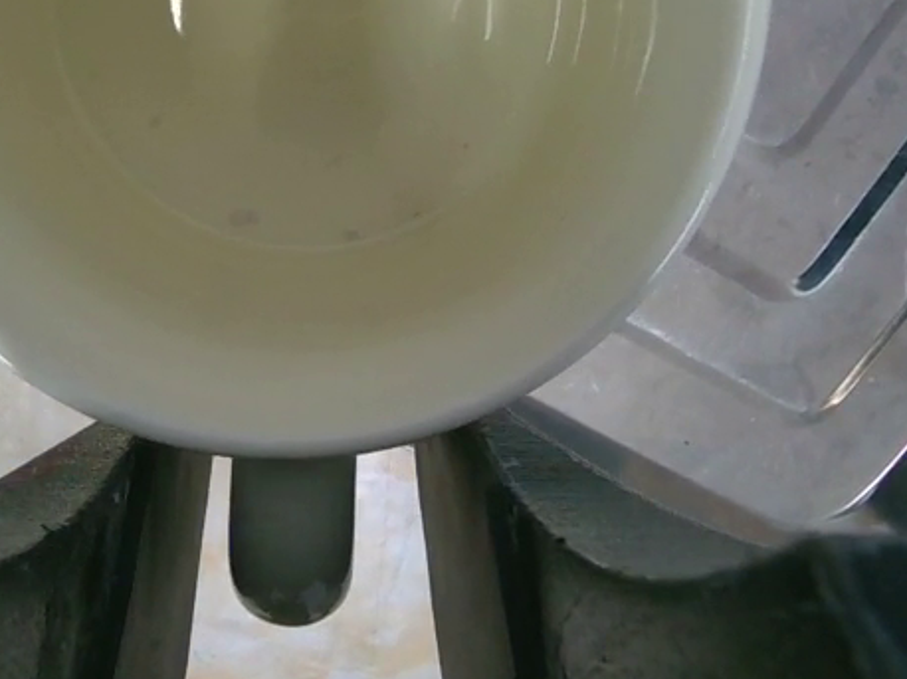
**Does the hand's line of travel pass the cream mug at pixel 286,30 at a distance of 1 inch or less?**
No

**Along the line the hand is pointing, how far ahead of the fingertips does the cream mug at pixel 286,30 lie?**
~1.0 inches

